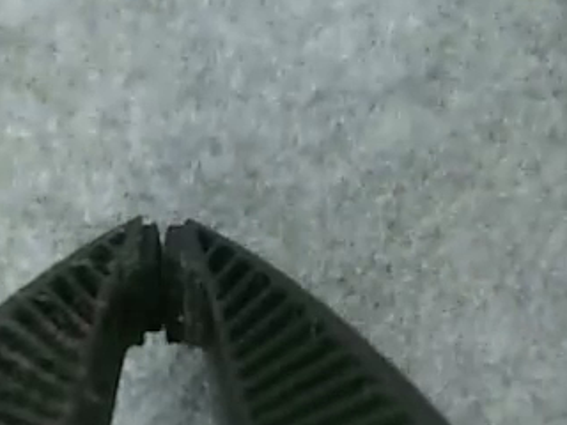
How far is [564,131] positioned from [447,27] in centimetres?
2.8

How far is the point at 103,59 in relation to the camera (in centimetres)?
13.3

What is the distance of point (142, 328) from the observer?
12.3cm

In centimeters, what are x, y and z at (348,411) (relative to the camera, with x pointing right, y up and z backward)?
(0.7, -2.2, -9.1)

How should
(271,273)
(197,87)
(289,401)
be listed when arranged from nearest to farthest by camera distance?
(289,401), (271,273), (197,87)

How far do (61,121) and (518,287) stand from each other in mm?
85

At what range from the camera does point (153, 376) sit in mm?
136

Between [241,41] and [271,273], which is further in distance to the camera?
[241,41]

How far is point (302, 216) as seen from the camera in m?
0.140

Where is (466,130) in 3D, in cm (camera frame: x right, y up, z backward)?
(3.3, 1.5, -14.6)

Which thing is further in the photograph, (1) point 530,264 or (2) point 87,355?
(1) point 530,264

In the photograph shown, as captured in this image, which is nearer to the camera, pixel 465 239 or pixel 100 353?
pixel 100 353

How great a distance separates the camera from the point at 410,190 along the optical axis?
14.4cm

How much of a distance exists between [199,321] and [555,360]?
7.1 cm

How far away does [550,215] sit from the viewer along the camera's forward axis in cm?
14.9

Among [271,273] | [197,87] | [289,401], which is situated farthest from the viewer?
[197,87]

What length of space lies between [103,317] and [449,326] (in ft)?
0.221

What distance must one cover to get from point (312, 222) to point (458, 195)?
0.027 m

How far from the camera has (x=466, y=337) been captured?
147 millimetres

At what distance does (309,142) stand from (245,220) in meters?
0.018

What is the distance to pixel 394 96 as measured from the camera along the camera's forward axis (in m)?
0.143

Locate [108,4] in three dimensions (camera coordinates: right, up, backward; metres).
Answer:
(-0.030, 0.035, -0.133)

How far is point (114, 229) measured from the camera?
0.132 metres
